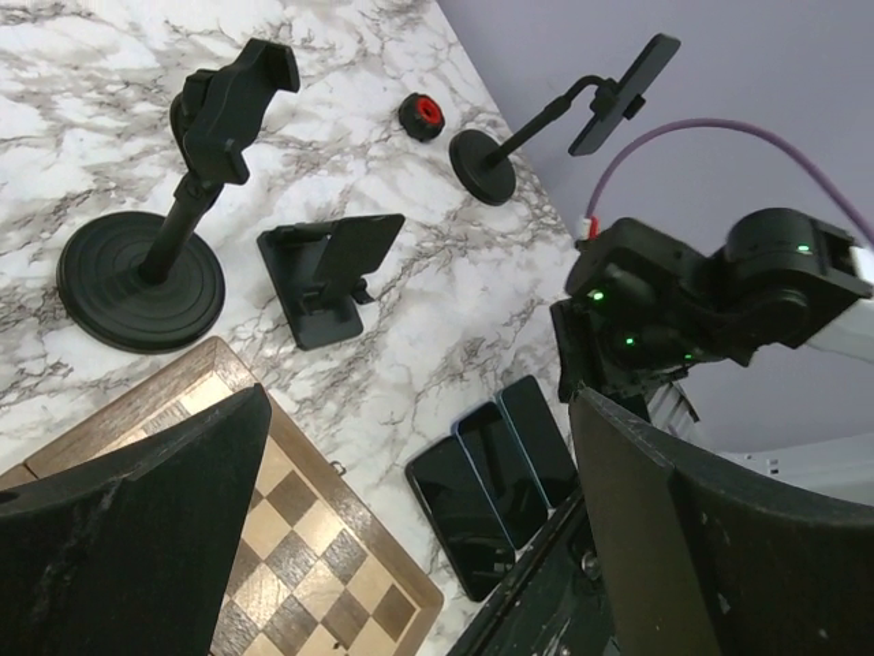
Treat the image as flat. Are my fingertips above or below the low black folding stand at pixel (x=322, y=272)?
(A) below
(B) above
A
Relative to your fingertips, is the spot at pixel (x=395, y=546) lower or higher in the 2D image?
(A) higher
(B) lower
B
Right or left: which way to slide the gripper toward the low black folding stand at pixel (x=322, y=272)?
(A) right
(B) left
B
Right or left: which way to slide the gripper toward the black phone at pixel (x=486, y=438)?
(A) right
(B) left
A
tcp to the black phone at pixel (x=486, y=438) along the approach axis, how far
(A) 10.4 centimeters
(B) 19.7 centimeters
B
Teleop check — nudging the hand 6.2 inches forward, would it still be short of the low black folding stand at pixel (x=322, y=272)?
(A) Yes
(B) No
A
